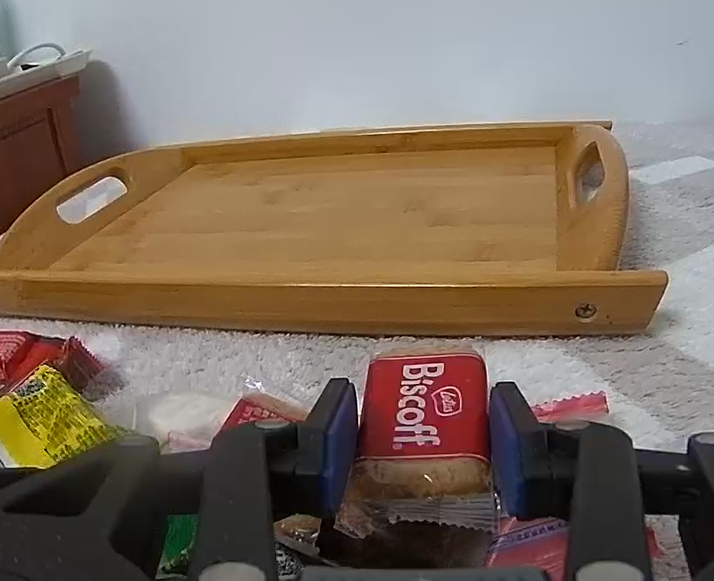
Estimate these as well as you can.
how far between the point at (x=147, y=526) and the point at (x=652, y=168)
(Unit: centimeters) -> 42.7
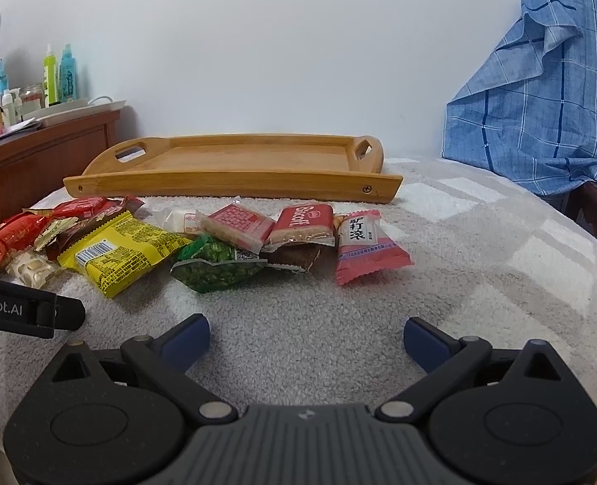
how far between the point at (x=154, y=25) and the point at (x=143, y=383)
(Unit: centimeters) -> 85.7
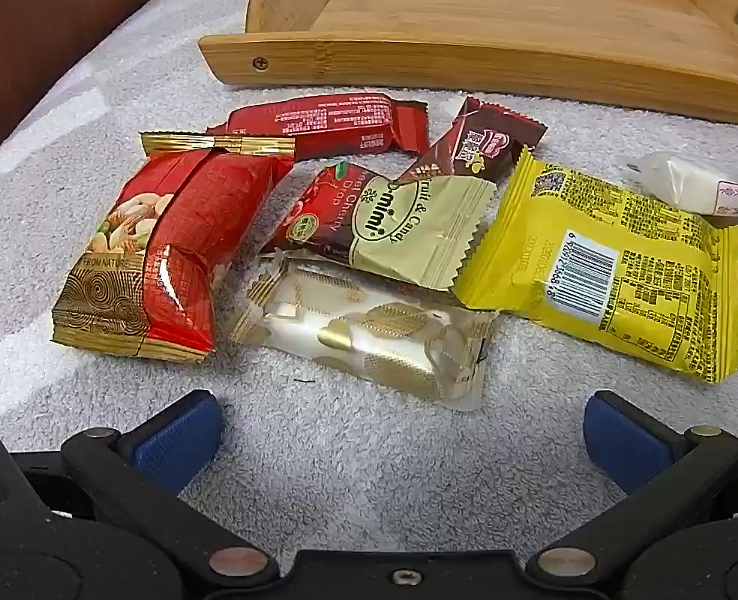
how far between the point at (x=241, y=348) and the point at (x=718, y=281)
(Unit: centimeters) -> 15.6
